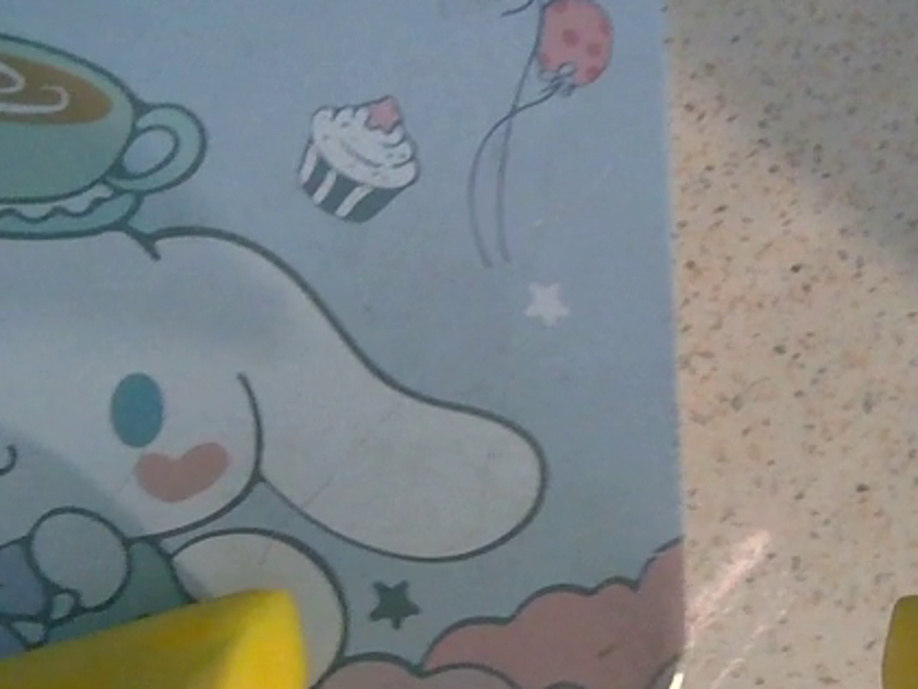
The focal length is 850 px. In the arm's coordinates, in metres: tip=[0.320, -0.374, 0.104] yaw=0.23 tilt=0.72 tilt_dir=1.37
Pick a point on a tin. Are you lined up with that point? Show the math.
Tin: pixel (317, 238)
Spot straight below the gripper: (552, 616)
Gap right in the image: about -0.030 m
Gap up in the image: about 0.046 m
Image right, in the arm's axes = (cos(yaw), sin(yaw)) = (cos(0.23), sin(0.23)) = (0.974, 0.228)
Image up, in the arm's axes = (-sin(yaw), cos(yaw)) = (-0.228, 0.974)
Move = gap right * image right + gap up * image up = -0.030 * (0.974, 0.228) + 0.046 * (-0.228, 0.974) = (-0.040, 0.038) m
Goal = tip + move = (0.320, -0.374) + (-0.040, 0.038) = (0.280, -0.336) m
Length of the move = sqrt((-0.040)^2 + 0.038^2) = 0.055 m
Lined up (within 0.02 m)? 0.055 >= 0.02, so no
